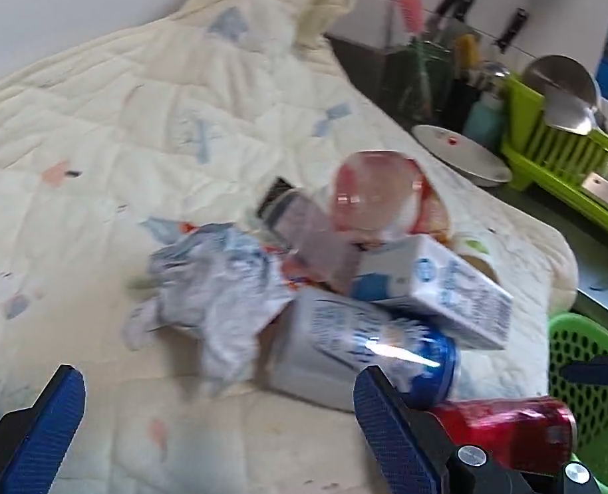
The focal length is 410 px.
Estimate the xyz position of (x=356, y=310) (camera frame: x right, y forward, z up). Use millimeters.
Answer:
(31, 235, -36)

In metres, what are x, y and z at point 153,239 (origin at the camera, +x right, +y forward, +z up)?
(-0.126, 0.330, 0.007)

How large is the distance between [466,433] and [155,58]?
43.1 centimetres

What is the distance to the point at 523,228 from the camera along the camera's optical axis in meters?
0.52

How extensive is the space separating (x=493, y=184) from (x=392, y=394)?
59.8 centimetres

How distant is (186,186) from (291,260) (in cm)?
14.4

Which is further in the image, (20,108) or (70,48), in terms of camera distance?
(70,48)

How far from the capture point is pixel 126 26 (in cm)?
37.6

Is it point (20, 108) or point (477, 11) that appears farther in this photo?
point (477, 11)

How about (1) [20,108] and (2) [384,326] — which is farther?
(1) [20,108]

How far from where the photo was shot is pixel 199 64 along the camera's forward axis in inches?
15.97

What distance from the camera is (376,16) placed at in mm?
704

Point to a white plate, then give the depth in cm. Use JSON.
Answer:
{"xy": [462, 152], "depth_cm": 69.6}

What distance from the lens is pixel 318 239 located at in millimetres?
311

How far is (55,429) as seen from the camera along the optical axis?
7.9cm

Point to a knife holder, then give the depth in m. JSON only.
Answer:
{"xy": [442, 55], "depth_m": 0.746}

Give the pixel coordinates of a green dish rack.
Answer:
[596,165]

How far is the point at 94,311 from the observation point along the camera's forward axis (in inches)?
10.13

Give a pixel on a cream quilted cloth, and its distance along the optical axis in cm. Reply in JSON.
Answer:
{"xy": [16, 246], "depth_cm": 26.5}

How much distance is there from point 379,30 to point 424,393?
0.71m

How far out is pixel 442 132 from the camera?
2.342ft
